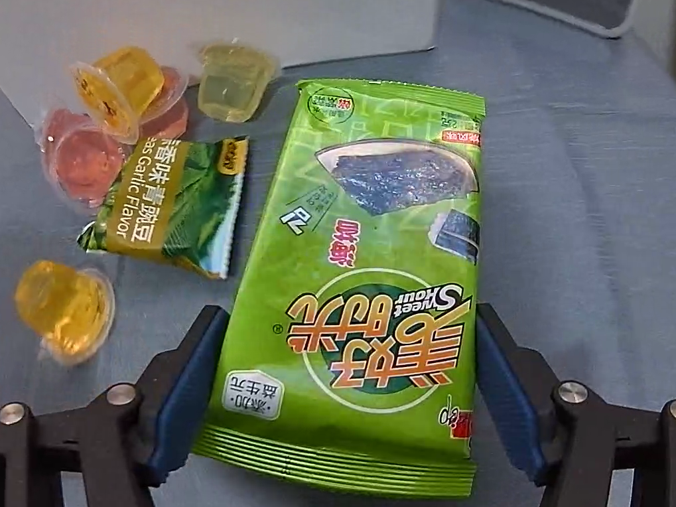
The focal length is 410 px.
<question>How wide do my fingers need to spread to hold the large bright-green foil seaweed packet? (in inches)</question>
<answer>Approximately 2.6 inches.</answer>
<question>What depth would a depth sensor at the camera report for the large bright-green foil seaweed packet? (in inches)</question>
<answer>Approximately 4.4 inches.</answer>
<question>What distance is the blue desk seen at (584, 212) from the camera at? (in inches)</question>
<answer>Approximately 6.3 inches.</answer>
